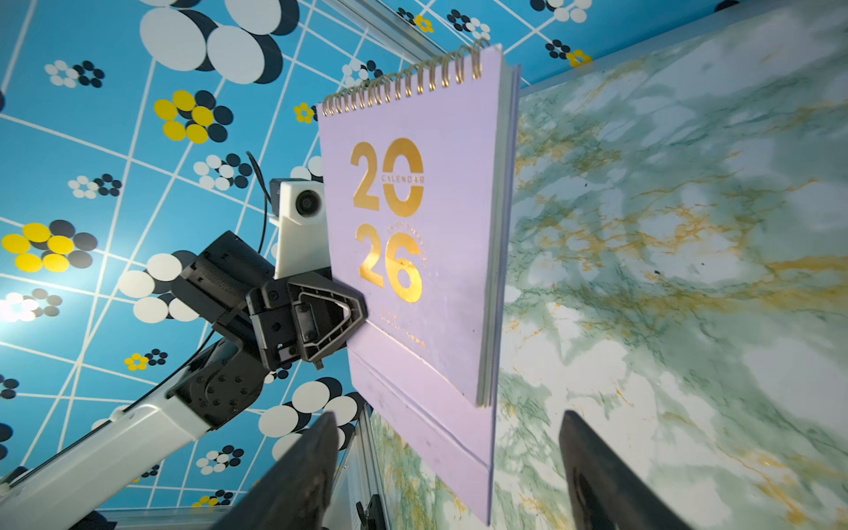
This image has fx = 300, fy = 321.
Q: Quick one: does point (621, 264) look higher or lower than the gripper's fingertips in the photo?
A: Higher.
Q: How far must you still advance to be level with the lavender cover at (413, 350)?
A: 6.8 centimetres.
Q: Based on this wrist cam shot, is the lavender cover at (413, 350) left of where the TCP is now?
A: Yes.
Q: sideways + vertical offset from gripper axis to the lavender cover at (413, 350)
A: Left 1.6 centimetres and down 3.2 centimetres.
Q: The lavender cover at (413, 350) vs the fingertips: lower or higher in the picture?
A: Higher.
